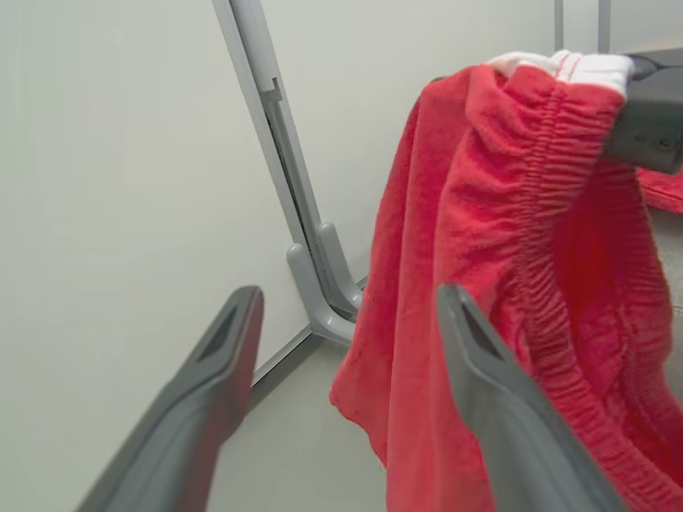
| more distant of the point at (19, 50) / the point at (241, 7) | the point at (241, 7) |
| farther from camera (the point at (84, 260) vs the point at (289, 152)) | the point at (289, 152) |
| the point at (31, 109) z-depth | 48.9 centimetres |
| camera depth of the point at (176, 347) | 66.1 centimetres |
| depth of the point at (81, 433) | 58.8 centimetres |
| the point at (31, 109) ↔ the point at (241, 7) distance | 31.0 centimetres |
